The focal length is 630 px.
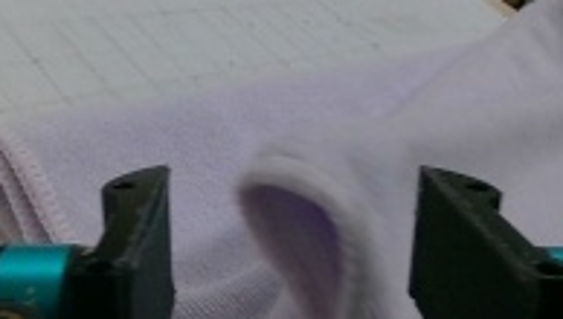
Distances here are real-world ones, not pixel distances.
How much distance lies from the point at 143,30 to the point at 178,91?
4.5 cm

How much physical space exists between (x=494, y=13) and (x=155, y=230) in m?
0.494

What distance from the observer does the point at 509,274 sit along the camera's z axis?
0.250 ft

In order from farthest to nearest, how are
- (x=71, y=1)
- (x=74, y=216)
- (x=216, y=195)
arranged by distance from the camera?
(x=71, y=1) → (x=216, y=195) → (x=74, y=216)

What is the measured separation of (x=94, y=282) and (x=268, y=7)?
29.9 cm

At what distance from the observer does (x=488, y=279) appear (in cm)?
8.0

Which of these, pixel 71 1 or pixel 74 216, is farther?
pixel 71 1

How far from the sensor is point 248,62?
294 millimetres

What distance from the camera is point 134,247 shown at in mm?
76

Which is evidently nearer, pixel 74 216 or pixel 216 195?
pixel 74 216

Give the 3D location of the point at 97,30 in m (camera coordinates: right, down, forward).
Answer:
(-0.078, -0.055, 0.264)

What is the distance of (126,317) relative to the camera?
7.0 cm

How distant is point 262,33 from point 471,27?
20.9 cm

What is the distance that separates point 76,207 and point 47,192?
1.1 cm

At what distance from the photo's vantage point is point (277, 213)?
11.8cm

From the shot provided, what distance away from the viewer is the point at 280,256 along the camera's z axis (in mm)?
117

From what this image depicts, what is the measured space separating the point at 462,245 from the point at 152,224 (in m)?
0.042

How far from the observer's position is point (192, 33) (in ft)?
0.964

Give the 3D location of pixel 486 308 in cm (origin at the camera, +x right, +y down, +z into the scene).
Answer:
(2.6, 1.9, 8.1)

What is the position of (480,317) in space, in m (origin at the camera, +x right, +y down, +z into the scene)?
(0.025, 0.020, 0.082)

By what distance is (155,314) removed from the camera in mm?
82

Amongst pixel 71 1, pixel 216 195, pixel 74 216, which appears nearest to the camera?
pixel 74 216
